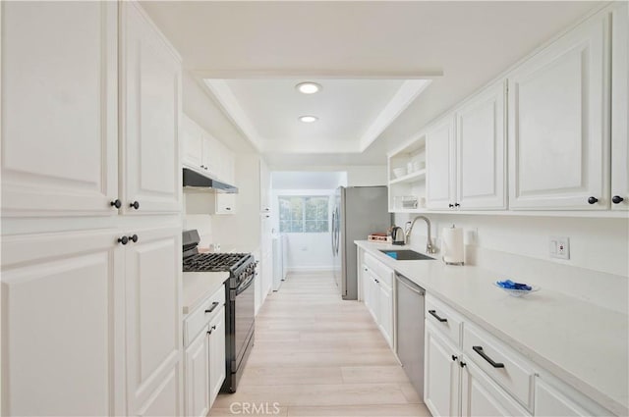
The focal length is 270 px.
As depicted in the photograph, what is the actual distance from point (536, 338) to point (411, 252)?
2054mm

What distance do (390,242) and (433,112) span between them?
178cm

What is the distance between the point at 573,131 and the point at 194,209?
3156 millimetres

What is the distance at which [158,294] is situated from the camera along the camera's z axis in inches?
43.0

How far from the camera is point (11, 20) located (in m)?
0.54

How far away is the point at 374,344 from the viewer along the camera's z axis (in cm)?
268

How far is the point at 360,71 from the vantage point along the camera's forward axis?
1553 mm

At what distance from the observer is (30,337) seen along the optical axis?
568 mm

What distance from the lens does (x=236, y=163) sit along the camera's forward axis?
12.3 ft

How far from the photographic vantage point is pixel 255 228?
12.1 ft

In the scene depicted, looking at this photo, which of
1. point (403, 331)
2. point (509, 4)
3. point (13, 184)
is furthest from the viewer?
point (403, 331)

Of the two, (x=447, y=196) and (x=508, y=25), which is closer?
(x=508, y=25)

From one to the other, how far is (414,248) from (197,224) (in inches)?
101

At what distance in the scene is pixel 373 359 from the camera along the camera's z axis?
2420 mm

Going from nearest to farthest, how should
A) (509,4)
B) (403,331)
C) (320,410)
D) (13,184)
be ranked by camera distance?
(13,184) → (509,4) → (320,410) → (403,331)

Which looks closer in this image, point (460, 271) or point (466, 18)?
point (466, 18)

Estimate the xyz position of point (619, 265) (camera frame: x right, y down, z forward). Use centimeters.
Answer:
(138, 26, 122)

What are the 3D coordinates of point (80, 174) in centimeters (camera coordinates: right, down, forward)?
(-61, -9, 70)

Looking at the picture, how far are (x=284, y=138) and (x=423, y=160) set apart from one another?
1765 mm

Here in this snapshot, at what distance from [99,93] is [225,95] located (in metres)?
1.44

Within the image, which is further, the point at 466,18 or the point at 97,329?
the point at 466,18

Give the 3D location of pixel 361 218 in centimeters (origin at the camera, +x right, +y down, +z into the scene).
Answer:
(71, 15, 412)

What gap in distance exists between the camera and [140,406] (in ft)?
3.15
